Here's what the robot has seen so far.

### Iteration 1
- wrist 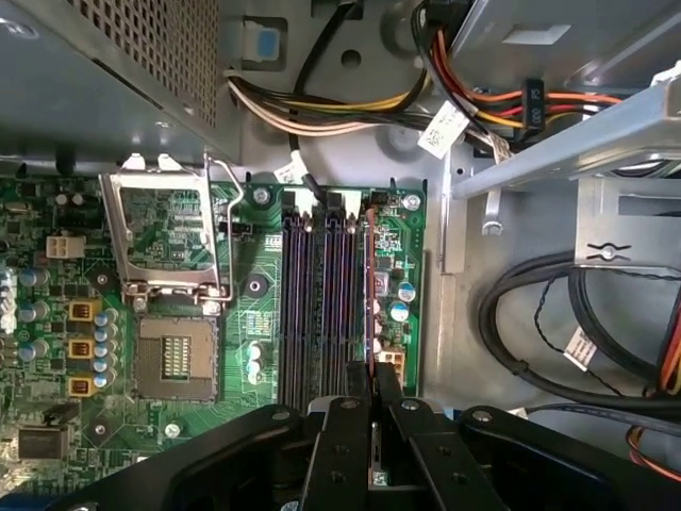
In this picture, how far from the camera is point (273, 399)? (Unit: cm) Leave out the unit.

21

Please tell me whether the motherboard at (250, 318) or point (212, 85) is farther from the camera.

motherboard at (250, 318)


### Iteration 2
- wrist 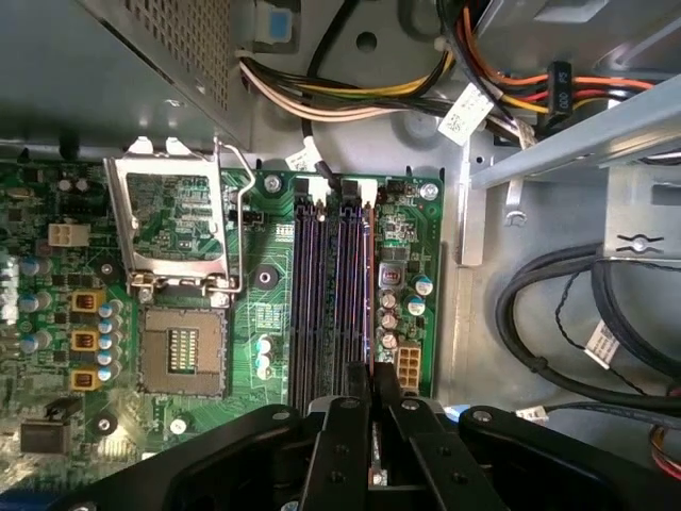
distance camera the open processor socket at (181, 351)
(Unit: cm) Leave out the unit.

20

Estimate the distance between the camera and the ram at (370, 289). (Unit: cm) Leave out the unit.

18

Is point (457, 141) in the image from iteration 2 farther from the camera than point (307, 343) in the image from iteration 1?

no

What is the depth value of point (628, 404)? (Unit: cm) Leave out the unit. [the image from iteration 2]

19

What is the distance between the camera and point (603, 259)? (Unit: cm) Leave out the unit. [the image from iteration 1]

16

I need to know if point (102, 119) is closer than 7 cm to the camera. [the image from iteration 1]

no

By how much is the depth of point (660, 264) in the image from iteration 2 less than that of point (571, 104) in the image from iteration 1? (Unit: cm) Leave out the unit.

3

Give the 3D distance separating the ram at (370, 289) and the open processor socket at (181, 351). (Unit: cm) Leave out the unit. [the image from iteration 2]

9

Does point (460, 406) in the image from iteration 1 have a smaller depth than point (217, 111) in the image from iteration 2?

no

